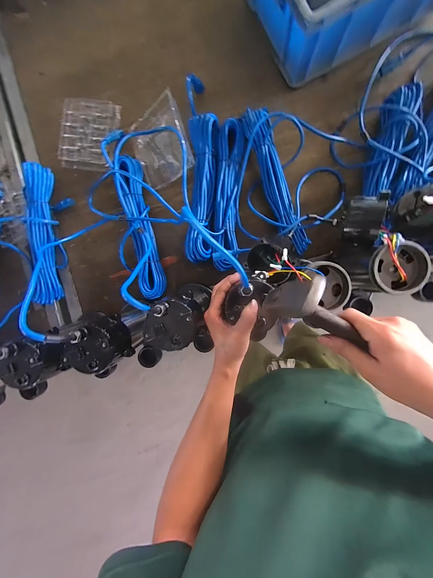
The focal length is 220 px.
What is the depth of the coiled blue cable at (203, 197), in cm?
53.3
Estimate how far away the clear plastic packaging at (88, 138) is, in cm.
57.5
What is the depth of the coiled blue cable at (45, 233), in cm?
57.6
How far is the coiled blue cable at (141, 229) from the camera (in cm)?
54.3
